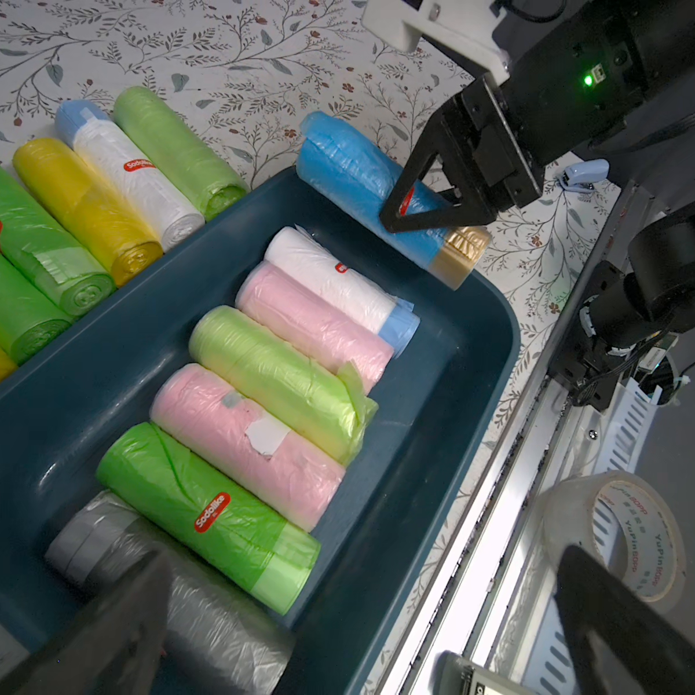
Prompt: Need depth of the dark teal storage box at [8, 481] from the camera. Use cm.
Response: ~23.4 cm

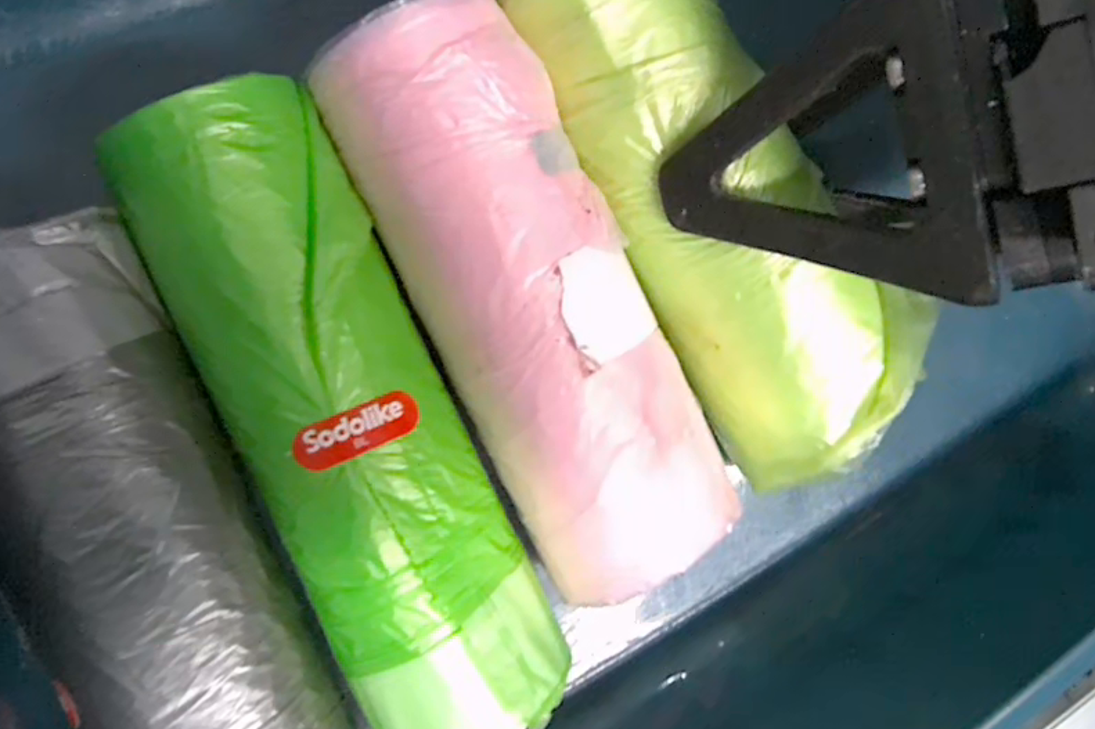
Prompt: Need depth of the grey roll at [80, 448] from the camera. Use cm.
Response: ~17.5 cm

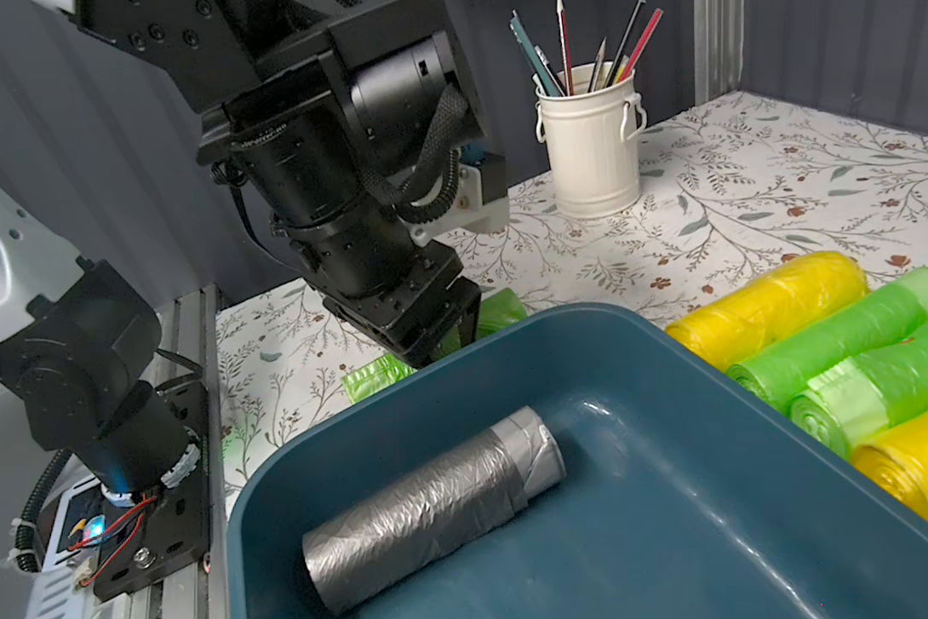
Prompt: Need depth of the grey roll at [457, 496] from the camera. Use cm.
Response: ~31.2 cm

